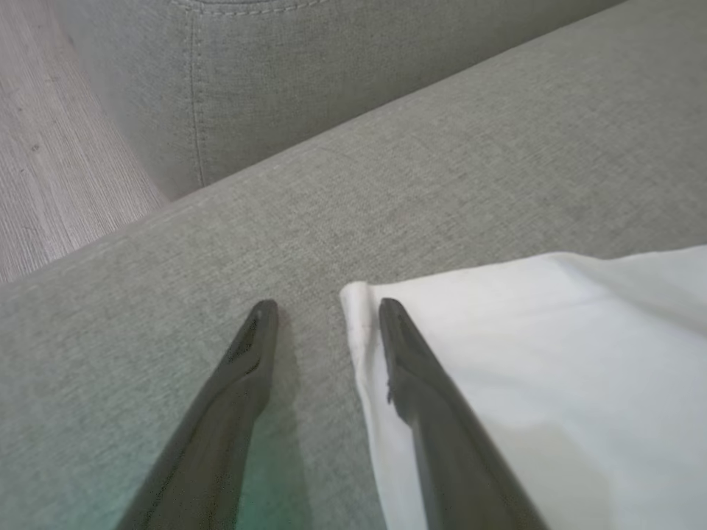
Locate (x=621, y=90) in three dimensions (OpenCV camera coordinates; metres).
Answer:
(0.112, -0.073, 0.157)

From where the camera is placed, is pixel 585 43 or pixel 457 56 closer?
pixel 585 43

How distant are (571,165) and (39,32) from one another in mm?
746

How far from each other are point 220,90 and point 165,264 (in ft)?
0.46

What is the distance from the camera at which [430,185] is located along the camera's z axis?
131mm

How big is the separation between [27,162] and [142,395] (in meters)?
0.55

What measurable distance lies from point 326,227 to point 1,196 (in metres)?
0.55

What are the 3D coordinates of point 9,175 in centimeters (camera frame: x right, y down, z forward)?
(-45.7, -12.1, 43.5)

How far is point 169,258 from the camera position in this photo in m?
0.11

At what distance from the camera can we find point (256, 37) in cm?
19.0

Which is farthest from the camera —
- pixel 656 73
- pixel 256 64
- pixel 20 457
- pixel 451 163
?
pixel 256 64

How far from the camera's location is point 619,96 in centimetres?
15.5

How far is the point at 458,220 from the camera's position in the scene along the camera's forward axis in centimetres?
12.2

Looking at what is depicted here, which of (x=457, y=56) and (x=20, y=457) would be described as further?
(x=457, y=56)

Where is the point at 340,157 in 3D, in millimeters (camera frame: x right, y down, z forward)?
(-5, -40, 136)

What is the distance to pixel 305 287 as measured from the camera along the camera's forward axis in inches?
4.23

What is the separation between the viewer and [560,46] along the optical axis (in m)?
0.17

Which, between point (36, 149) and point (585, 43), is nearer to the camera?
point (585, 43)

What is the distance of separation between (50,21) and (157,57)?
0.55 metres

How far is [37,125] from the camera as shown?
1.516 ft

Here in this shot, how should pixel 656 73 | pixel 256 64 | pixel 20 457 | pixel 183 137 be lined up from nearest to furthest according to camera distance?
1. pixel 20 457
2. pixel 656 73
3. pixel 256 64
4. pixel 183 137

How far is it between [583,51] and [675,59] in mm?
41

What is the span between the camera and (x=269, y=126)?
224 millimetres
